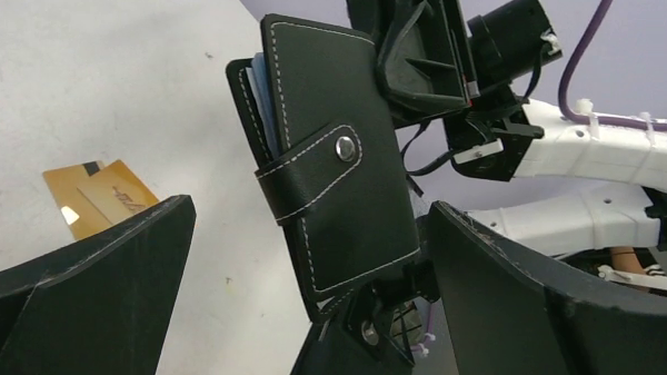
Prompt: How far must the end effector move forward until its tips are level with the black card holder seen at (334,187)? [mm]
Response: 15

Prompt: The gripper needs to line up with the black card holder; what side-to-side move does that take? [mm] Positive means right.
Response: 9

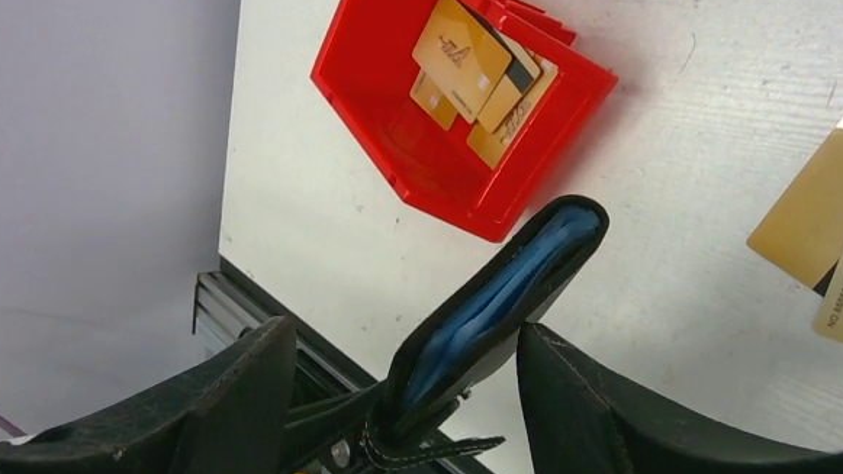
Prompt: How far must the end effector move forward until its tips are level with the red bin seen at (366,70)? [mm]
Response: 291

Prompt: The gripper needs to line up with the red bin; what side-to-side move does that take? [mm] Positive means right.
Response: -33

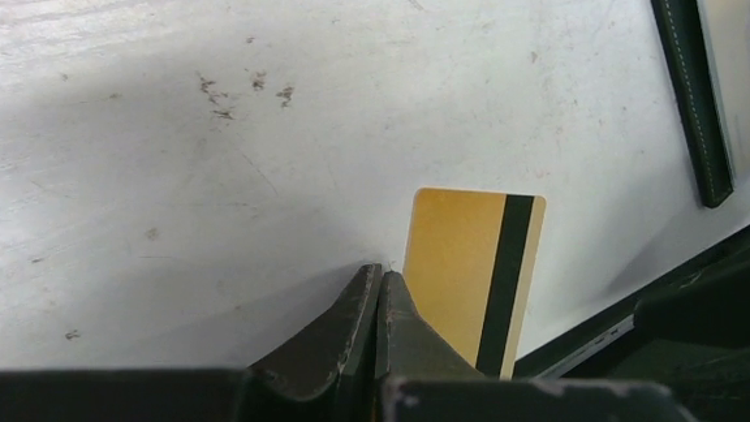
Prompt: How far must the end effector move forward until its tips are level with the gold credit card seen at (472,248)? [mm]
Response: 19

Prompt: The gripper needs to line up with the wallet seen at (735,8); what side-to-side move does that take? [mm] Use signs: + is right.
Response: 131

